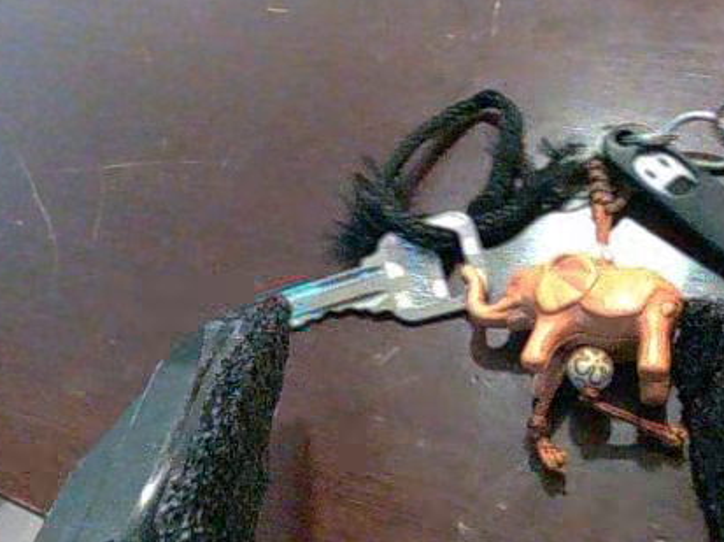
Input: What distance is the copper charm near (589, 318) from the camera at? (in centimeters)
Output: 10.6 centimeters
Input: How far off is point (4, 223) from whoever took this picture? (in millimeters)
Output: 163 millimeters
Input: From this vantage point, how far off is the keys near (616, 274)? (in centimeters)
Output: 10.8 centimeters
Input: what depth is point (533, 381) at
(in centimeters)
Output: 11.3 centimeters
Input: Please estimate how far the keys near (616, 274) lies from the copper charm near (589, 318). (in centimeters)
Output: 0.8 centimeters
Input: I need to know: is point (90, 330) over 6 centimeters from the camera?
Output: Yes
